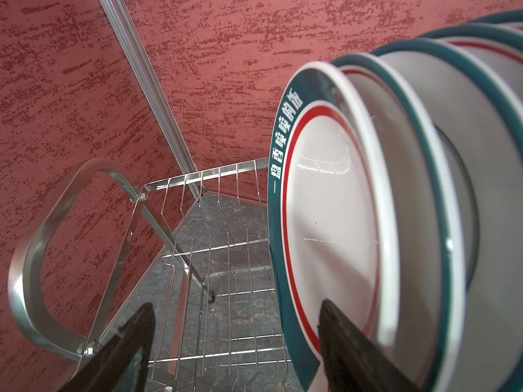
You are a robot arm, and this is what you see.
Q: Compute the lateral displacement of the dish rack at pixel (208, 331) from the center of the fingertips.
A: Left by 5.0 centimeters.
Q: Compute the lateral displacement of the plate at pixel (345, 264) from the center of the fingertips.
A: Right by 8.4 centimeters.
Q: Identify whether the end effector should move up or down in the wrist image to point at the dish rack at pixel (208, 331).
A: Down.
Q: Along the tool's pointing axis, how far past the tip is the plate at pixel (345, 264)?
A: 5.9 centimeters.
Q: What's the depth to the dish rack at pixel (208, 331)?
A: 46.7 centimeters.
